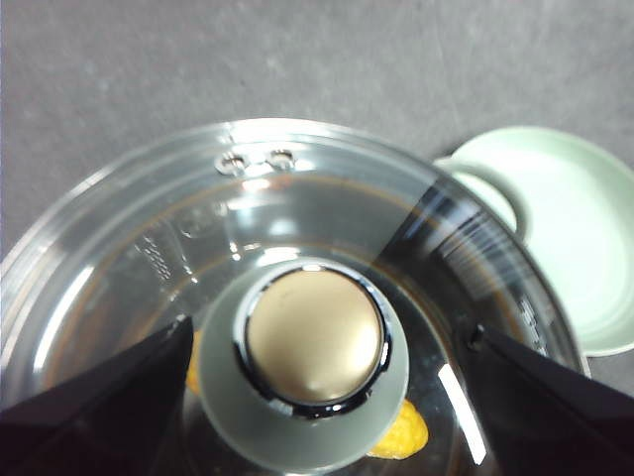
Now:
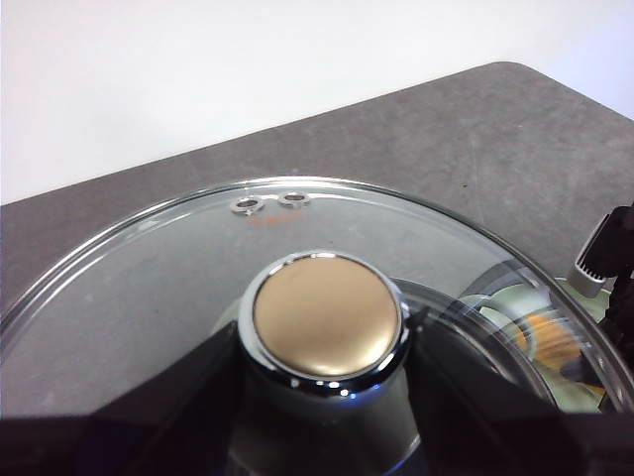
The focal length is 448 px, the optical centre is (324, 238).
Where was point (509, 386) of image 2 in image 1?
on the gripper
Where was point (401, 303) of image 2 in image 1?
moved
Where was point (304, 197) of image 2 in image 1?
moved
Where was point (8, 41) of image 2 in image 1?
out of view
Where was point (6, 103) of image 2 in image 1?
out of view
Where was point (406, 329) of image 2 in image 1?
on the gripper
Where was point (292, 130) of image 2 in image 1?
out of view
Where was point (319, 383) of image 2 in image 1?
moved
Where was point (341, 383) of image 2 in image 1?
moved
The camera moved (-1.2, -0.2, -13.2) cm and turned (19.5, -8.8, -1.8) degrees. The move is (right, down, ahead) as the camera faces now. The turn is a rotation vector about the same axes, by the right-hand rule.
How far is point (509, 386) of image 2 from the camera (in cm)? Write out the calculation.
Same point in image 1: it moves with the camera, so can't triangulate
Estimated depth ≈ 8.9 cm
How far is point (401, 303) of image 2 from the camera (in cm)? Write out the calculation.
Same point in image 1: it moved, so can't triangulate
Estimated depth ≈ 11.4 cm
